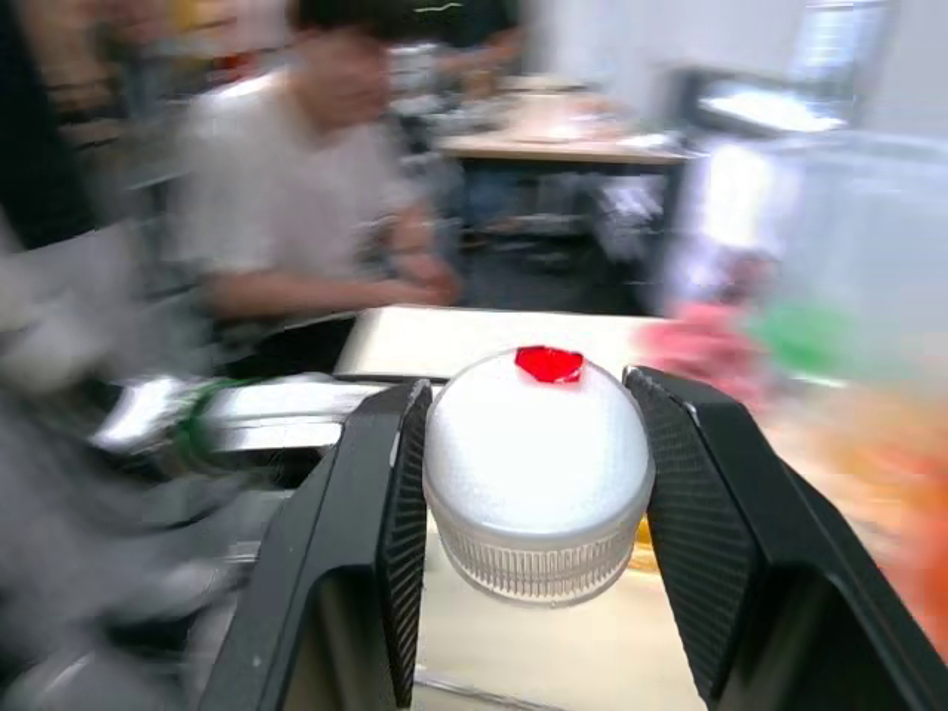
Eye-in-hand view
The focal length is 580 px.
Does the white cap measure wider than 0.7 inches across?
yep

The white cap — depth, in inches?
3.3 inches

